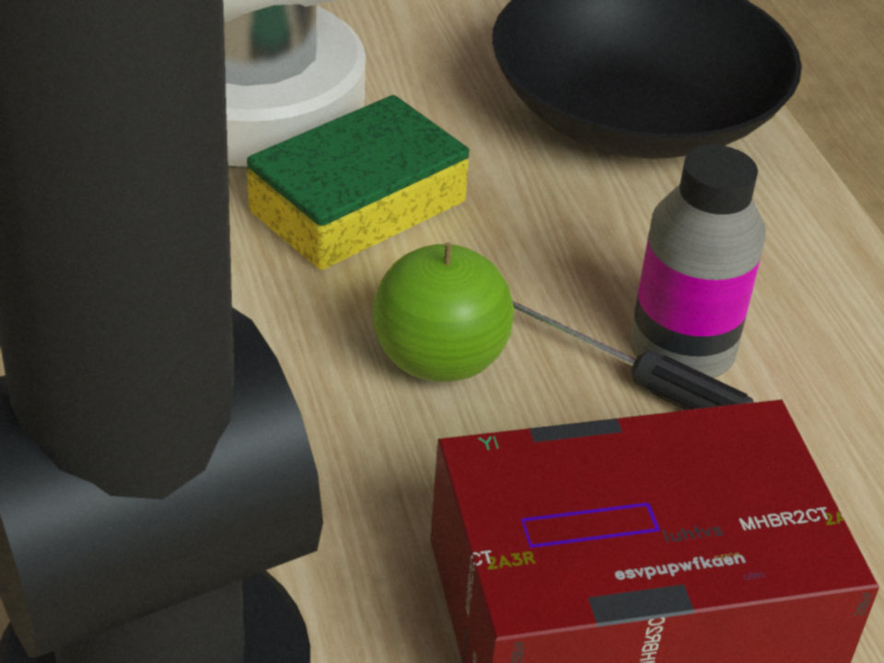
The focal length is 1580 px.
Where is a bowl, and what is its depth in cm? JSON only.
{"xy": [647, 70], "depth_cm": 86.4}
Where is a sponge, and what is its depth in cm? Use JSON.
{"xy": [356, 180], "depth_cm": 72.8}
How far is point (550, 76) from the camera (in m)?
0.85
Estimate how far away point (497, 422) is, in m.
0.66
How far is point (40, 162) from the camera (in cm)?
34.9
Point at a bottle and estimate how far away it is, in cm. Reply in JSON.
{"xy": [701, 262], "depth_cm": 64.4}
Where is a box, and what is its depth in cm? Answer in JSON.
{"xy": [647, 542], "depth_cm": 54.2}
